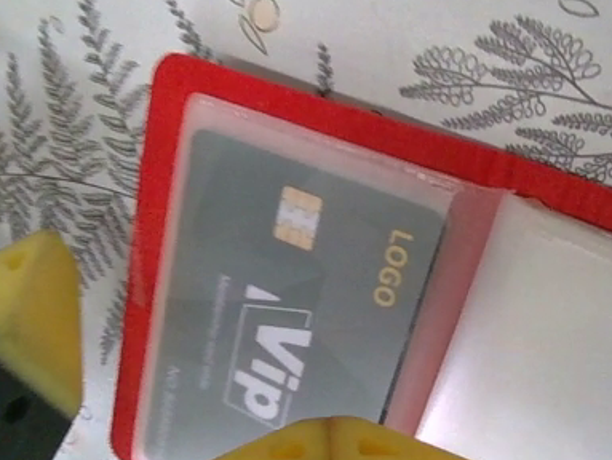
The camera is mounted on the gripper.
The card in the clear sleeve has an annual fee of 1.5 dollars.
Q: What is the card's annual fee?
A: The card's annual fee is 1.5 dollars.
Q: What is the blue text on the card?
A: No text is blue; it's white and gold.
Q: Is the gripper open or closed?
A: It looks open.
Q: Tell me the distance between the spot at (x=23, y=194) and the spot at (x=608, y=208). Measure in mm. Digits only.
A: 160
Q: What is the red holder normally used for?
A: It is used for storing and carrying cards.
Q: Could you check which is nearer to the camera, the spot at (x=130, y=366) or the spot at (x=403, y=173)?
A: spot at (x=403, y=173)
